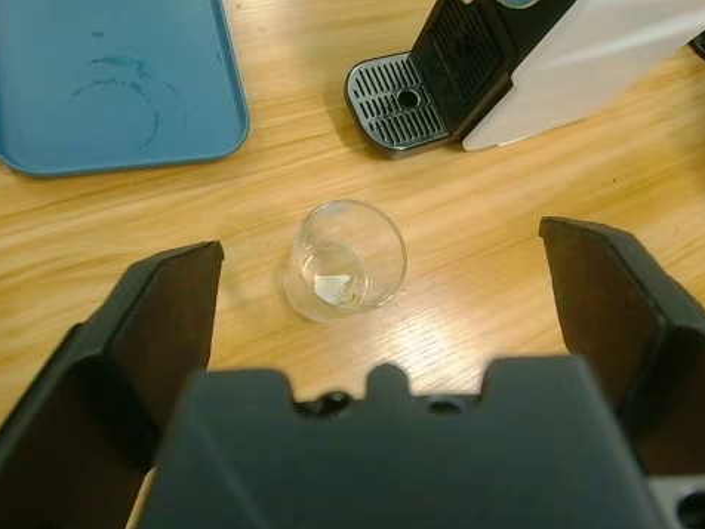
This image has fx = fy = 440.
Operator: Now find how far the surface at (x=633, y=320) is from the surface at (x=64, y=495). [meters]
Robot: Roughly 0.101 m.
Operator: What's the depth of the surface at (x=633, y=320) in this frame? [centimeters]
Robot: Roughly 8.0 cm.
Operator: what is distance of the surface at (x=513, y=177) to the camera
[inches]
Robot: Roughly 16.5 in.
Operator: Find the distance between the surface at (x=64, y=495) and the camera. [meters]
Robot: Roughly 0.069 m.
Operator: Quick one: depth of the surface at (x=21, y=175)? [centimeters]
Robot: Roughly 30.7 cm.
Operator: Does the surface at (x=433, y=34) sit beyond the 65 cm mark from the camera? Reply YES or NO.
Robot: NO.
